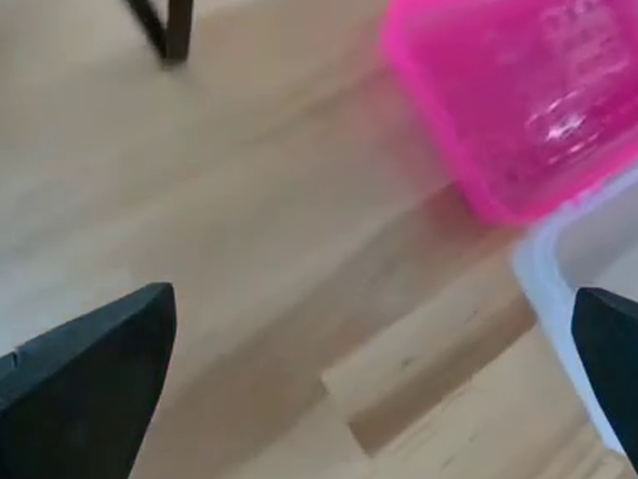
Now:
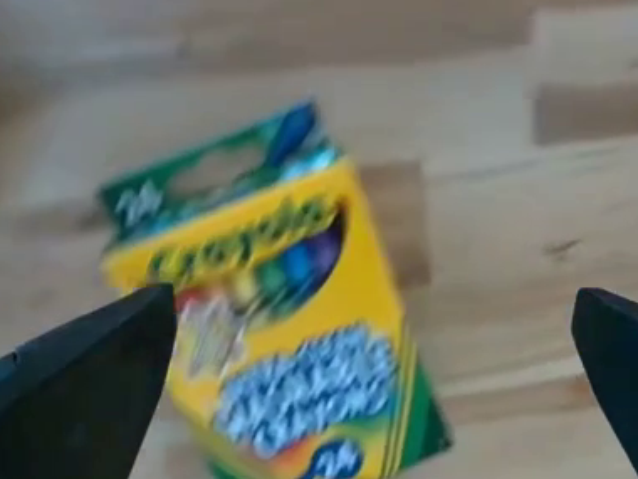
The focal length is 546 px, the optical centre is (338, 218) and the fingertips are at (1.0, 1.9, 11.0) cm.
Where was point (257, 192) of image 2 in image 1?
out of view
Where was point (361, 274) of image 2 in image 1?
out of view
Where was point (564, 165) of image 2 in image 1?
[396, 457]
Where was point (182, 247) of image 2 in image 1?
out of view
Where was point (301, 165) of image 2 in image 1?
out of view
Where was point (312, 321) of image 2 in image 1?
out of view
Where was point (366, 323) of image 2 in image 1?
out of view
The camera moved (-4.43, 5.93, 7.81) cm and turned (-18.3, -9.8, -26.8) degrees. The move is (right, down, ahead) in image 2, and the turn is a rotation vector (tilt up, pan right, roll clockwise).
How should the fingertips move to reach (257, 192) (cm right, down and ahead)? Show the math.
Same point in image 1: out of view, so can't triangulate
Depth by eye ≈ 16.1 cm
Right of the camera = (x - centre x) · depth / focal length = (257 - 338) · 16.1 / 546 = -2.4 cm
Down from the camera = (y - centre y) · depth / focal length = (192 - 218) · 16.1 / 546 = -0.8 cm
Offset = (right, down, depth) - fingertips = (-2.4, -0.8, 16.1) - (1.0, 1.9, 11.0) = (-3.4, -2.7, 5.1) cm
Between the fingers? no
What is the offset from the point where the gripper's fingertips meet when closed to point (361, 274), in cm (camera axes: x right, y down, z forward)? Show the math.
Same point in image 1: out of view, so can't triangulate
Depth by eye ≈ 16.7 cm
Right of the camera = (x - centre x) · depth / focal length = (361 - 338) · 16.7 / 546 = 0.7 cm
Down from the camera = (y - centre y) · depth / focal length = (274 - 218) · 16.7 / 546 = 1.7 cm
Offset = (right, down, depth) - fingertips = (0.7, 1.7, 16.7) - (1.0, 1.9, 11.0) = (-0.3, -0.2, 5.7) cm
Between the fingers? no
